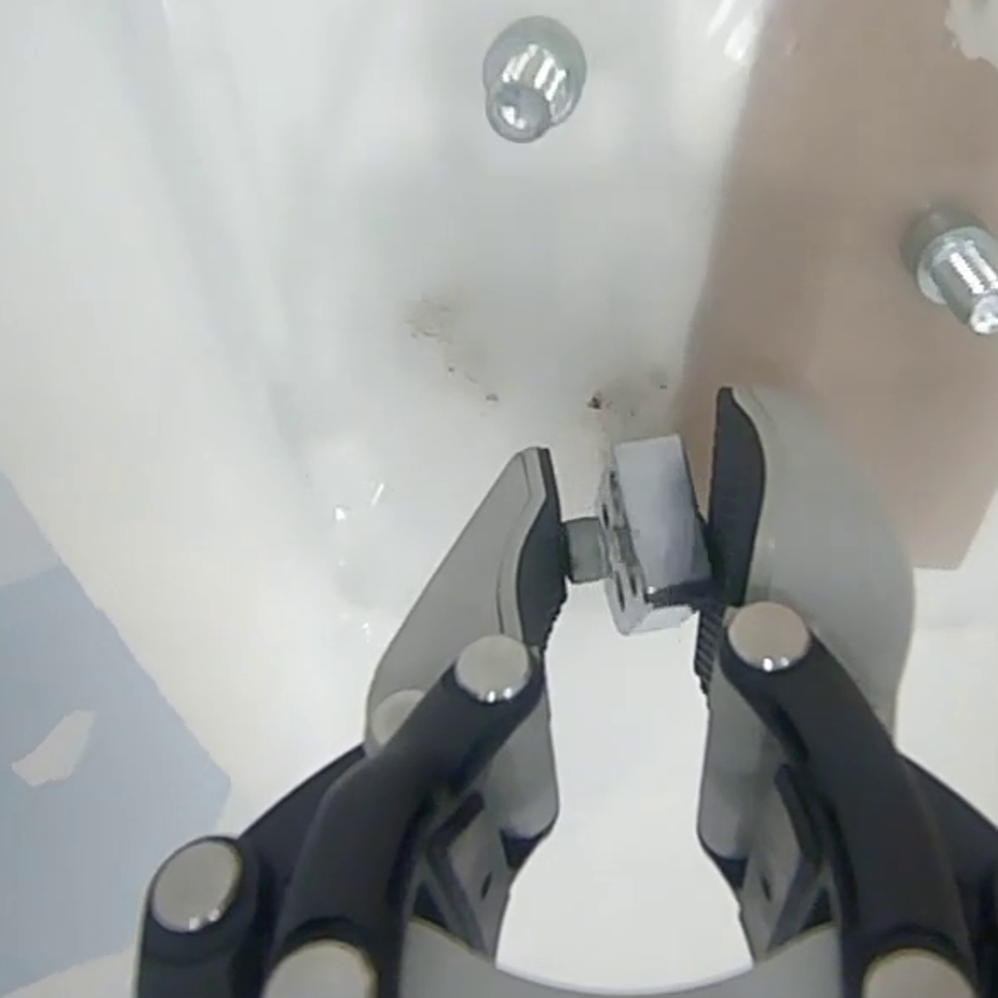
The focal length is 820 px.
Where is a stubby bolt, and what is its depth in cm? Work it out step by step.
Position in the image: (952, 256)
Edge pixels: (940, 304), (990, 235)
Apparent size = √((990 − 940)² + (304 − 235)²) = 85 px
True size ≈ 1.2 cm
Distance from the camera = focal length × true size / apparent size = 820 × 1.2 / 85 = 11.6 cm
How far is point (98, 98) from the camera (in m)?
0.104
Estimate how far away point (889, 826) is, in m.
0.071
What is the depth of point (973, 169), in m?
0.115
